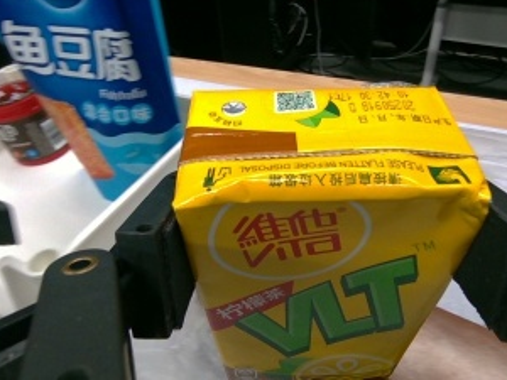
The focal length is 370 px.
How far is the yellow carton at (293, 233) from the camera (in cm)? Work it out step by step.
Actual size ≈ 5.7 cm
Endpoints: (183, 233), (475, 233)
Size in pixels = 475 - 183 = 292 px
Distance from the camera = focal length · actual size / size in pixels = 370 · 5.7 / 292 = 7.2 cm
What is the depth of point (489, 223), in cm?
7.1
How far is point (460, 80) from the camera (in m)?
1.724
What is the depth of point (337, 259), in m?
0.074
